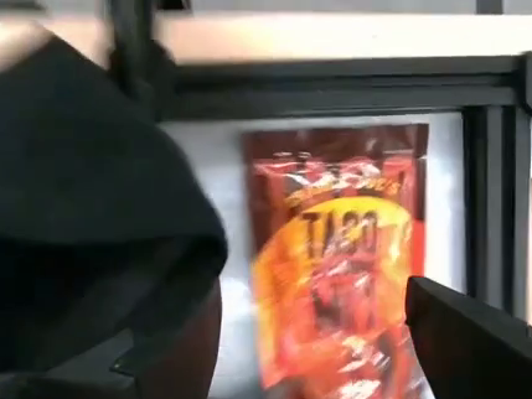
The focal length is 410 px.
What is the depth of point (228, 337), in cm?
18.3
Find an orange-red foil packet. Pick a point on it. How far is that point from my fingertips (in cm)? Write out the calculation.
Where the fingertips would meet: pixel (319, 294), depth ≈ 10.9 cm
Orange-red foil packet: pixel (335, 177), depth ≈ 18.0 cm
Ahead = object depth - fingertip depth = 18.0 - 10.9 = 7.1 cm
Right of the fingertips ≈ 1.4 cm
Down from the fingertips ≈ -4.0 cm
Distance = √(ahead² + right² + down²) = √(7.1² + 1.4² + (-4.0)²) = 8.3 cm
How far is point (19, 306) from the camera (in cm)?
14.1
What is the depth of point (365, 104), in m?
0.18
